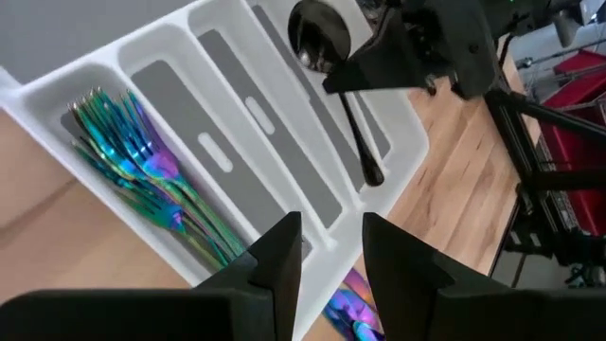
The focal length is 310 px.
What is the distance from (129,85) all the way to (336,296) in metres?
0.291

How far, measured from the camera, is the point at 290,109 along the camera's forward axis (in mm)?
321

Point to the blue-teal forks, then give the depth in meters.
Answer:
(142,166), 0.217 meters

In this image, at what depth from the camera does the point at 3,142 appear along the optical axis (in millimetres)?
196

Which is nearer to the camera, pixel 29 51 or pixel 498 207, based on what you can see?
pixel 29 51

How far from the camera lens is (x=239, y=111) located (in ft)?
0.867

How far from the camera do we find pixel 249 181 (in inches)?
11.38

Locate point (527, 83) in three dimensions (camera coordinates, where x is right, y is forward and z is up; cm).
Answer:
(178.8, 244.1, 72.1)

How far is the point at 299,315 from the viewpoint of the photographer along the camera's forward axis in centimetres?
27.7

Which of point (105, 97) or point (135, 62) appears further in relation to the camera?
point (135, 62)

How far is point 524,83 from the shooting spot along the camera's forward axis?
97.02 inches

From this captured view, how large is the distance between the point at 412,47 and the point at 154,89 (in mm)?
204

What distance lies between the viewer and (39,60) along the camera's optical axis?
0.673 ft

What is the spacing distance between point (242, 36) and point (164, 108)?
0.100 metres

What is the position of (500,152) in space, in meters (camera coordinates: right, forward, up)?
(0.396, 0.619, 0.044)

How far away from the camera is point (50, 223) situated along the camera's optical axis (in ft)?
0.679

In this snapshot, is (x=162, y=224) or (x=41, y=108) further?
(x=162, y=224)

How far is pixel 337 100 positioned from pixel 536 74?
9.576 ft
